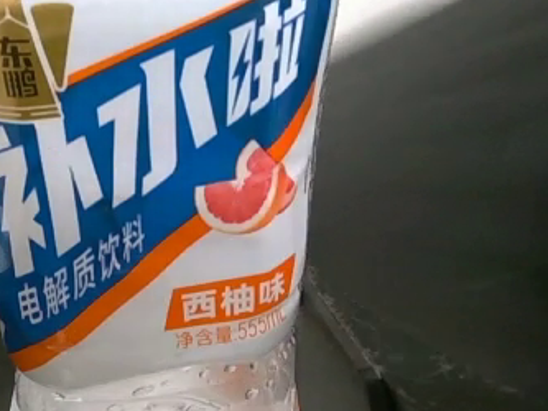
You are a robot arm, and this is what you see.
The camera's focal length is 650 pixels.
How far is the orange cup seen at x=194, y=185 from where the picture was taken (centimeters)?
Not in the image.
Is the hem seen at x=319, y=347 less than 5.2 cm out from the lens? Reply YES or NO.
No hem visible.
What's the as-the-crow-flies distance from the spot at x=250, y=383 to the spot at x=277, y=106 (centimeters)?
5.8 cm.
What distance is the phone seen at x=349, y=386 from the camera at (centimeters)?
No phone visible.
